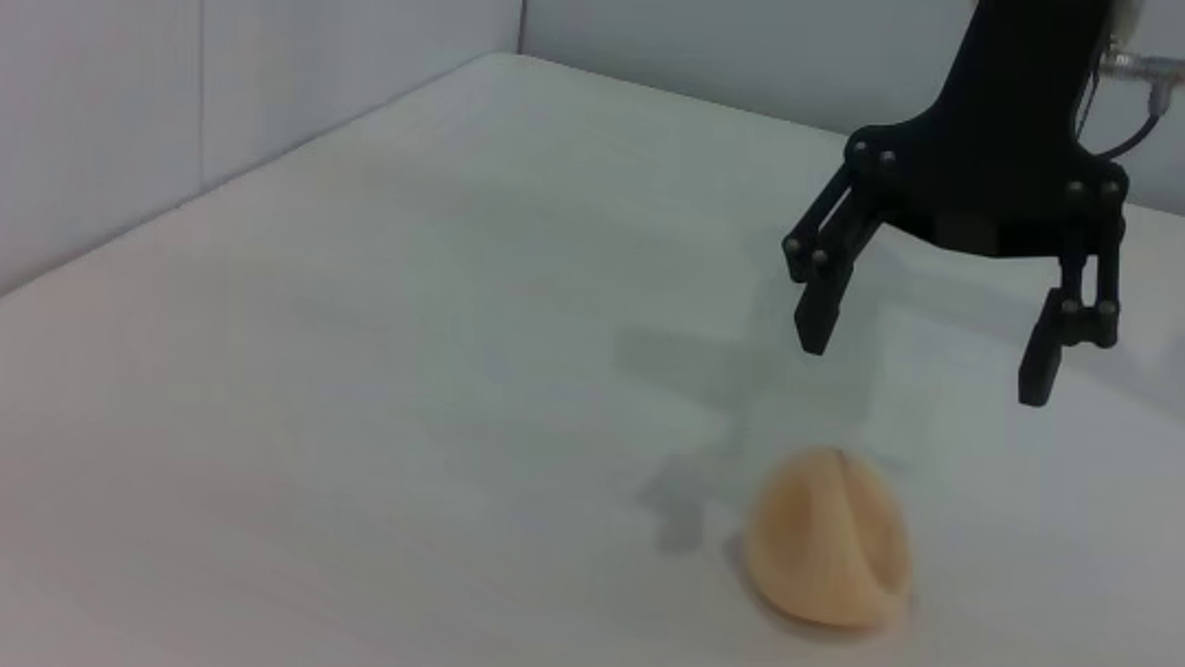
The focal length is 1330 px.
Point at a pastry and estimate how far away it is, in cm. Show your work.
Position in the image: (828, 536)
Opposite edges: (827, 446), (827, 626)
Size in pixels = 626 − 446 = 180 px
Real size ≈ 6.2 cm
Depth = focal length × real size / size in pixels = 1330 × 6.2 / 180 = 45.8 cm
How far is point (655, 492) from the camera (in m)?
0.50
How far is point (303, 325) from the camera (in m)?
0.57
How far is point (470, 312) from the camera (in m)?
0.60
